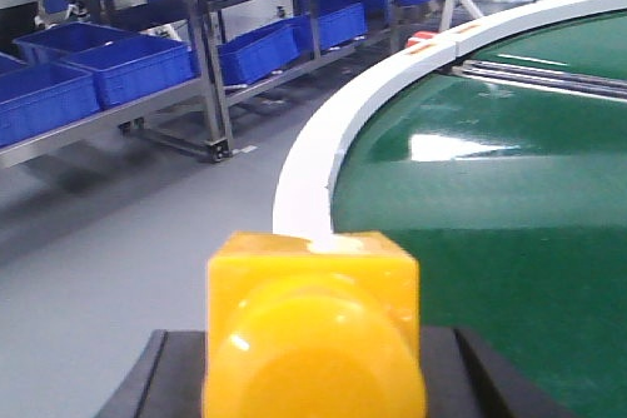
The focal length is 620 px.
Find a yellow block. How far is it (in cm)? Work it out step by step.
Pixel: (314, 411)
Edges: (205, 381), (422, 381)
Apparent size = 422 - 205 = 217 px
Real size ≈ 2.9 cm
Depth = focal length · real size / apparent size = 620 · 2.9 / 217 = 8.3 cm
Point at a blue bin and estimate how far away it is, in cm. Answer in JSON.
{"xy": [28, 103], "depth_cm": 215.7}
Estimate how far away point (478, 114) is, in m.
0.922
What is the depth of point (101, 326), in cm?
185.8
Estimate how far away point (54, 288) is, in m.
2.061
